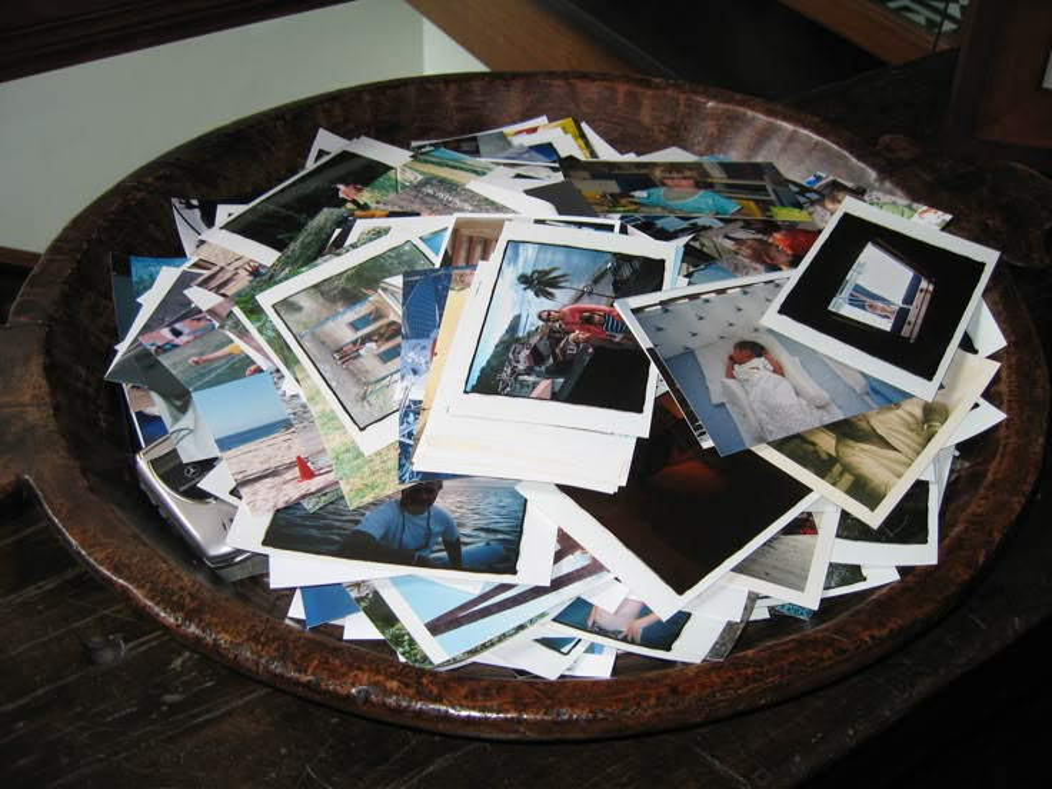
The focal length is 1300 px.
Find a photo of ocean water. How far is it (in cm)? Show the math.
Location: (455, 498)
Edge pixels: (263, 538), (523, 509)
Size in pixels = √((523 − 263)² + (538 − 509)²) = 262 px
Actual size ≈ 10.2 cm
Depth = focal length × actual size / size in pixels = 1300 × 10.2 / 262 = 50.6 cm
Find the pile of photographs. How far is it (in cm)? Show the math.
Location: (563, 389)
Edge pixels: (113, 375), (999, 418)
Size in pixels = √((999 − 113)² + (418 − 375)²) = 887 px
Actual size ≈ 36.7 cm
Depth = focal length × actual size / size in pixels = 1300 × 36.7 / 887 = 53.8 cm
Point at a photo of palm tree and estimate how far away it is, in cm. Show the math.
Location: (563, 326)
Edge pixels: (465, 390), (663, 262)
Size in pixels = √((663 − 465)² + (390 − 262)²) = 236 px
Actual size ≈ 9.9 cm
Depth = focal length × actual size / size in pixels = 1300 × 9.9 / 236 = 54.5 cm
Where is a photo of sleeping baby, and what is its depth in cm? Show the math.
Location: (749, 368)
Edge pixels: (632, 313), (901, 399)
Size in pixels = √((901 − 632)² + (399 − 313)²) = 282 px
Actual size ≈ 11.7 cm
Depth = focal length × actual size / size in pixels = 1300 × 11.7 / 282 = 53.9 cm
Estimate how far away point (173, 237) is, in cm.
60.5
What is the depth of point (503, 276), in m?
0.564
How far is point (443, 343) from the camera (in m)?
0.551
